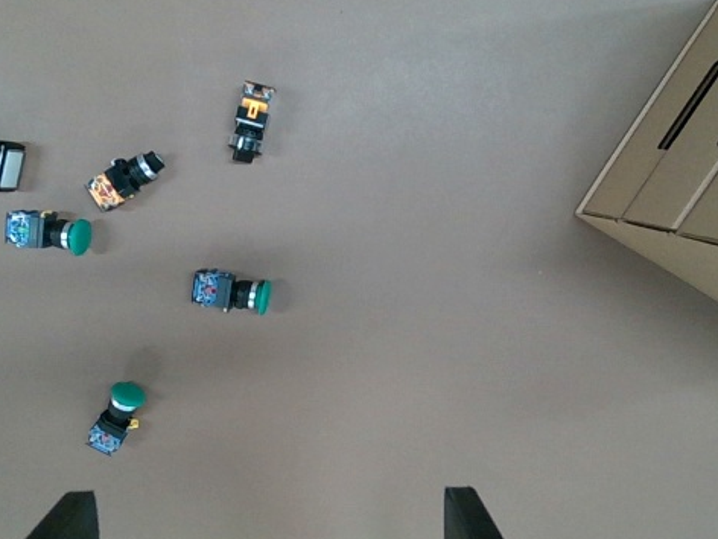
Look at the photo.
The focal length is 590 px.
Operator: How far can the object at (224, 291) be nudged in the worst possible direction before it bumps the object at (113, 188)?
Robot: 97 millimeters
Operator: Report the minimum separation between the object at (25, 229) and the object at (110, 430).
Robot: 146 millimeters
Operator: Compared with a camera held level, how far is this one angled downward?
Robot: 78°
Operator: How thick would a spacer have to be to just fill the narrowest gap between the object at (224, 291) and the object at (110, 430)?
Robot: 121 millimeters
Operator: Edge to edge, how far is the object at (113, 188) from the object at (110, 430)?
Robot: 190 millimeters
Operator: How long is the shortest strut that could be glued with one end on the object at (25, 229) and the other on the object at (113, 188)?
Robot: 23 millimeters
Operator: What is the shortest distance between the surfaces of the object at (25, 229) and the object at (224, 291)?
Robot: 112 millimeters
